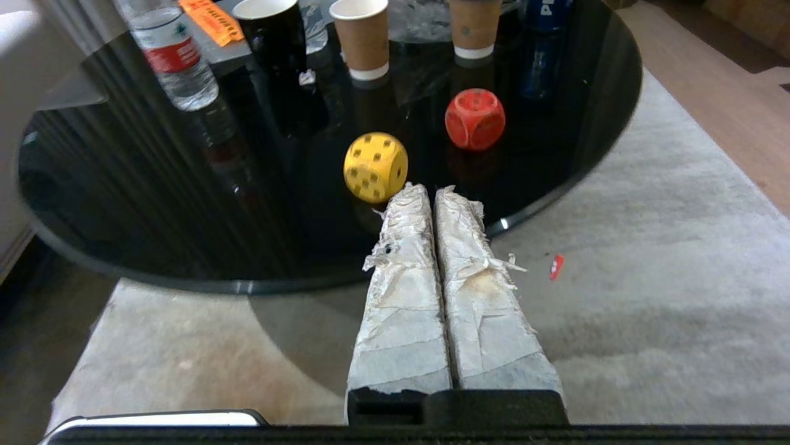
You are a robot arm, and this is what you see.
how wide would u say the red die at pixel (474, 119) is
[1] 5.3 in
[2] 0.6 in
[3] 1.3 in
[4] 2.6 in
4
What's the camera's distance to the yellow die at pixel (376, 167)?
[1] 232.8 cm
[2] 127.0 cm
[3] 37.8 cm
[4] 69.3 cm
3
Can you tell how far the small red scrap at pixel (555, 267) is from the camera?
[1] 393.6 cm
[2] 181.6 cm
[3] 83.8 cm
3
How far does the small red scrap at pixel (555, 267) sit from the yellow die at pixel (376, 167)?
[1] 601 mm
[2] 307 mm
1
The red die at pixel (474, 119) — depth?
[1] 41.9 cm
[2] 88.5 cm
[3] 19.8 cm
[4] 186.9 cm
1
